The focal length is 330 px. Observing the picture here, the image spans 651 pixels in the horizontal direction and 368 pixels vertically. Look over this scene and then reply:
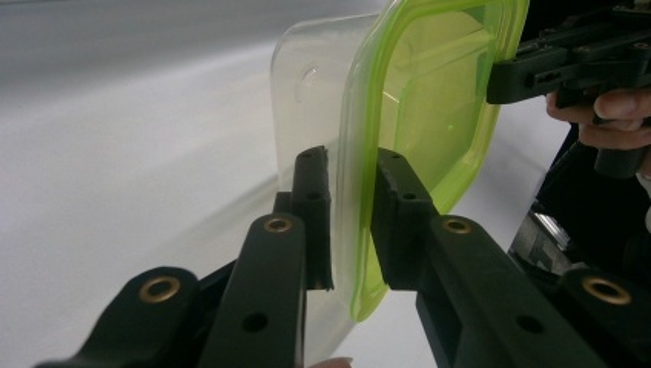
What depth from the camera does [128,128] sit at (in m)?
0.159

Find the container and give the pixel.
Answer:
(429, 98)

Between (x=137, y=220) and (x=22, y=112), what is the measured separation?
0.216ft

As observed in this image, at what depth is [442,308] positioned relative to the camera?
0.070 m

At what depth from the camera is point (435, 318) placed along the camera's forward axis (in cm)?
7.3

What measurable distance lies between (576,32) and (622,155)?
0.107 m

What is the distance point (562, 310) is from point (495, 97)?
157mm

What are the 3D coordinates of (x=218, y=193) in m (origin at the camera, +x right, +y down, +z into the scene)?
(-0.053, 0.005, 0.166)

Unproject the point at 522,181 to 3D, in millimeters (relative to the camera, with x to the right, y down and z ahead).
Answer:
(191, -3, 321)

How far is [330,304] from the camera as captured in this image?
16.8cm

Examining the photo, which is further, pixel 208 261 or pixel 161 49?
pixel 161 49

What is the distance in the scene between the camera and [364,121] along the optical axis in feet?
0.305

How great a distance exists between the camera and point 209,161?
0.563 feet

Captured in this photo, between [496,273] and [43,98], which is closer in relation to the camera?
[496,273]

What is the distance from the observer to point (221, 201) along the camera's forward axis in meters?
0.165

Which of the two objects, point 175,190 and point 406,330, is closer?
point 175,190

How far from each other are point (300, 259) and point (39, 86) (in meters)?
0.160

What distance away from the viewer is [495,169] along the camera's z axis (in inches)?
12.07
